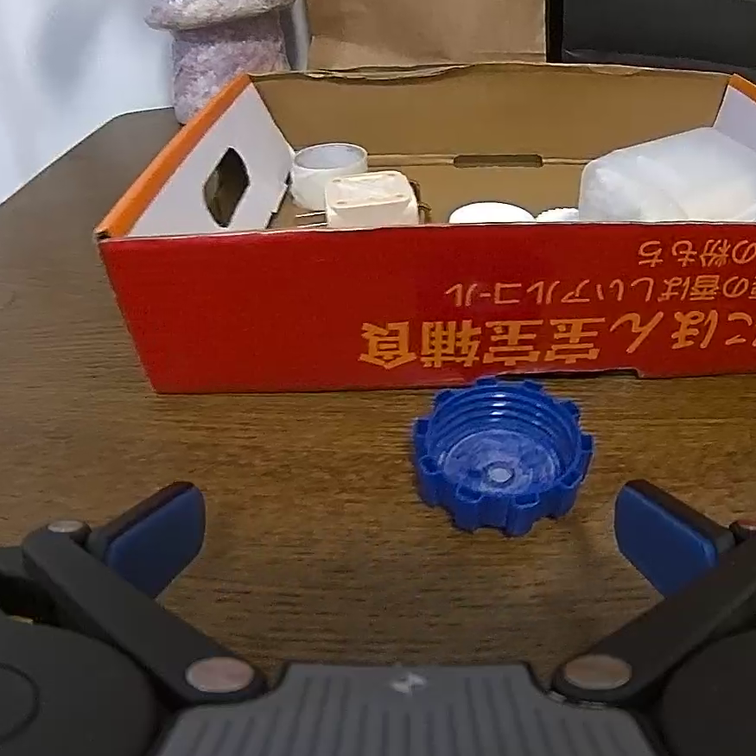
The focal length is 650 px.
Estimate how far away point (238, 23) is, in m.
0.473
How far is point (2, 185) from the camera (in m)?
0.696
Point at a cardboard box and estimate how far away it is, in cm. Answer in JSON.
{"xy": [234, 295], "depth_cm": 21.2}
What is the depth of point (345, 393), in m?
0.242
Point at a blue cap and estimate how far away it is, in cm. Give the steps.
Location: (503, 454)
Edges: (413, 445), (587, 466)
Apparent size = sqrt((587 - 413)^2 + (466 - 445)^2) = 175 px
True size: about 5.2 cm
Distance = focal length * true size / apparent size = 650 * 5.2 / 175 = 19.3 cm
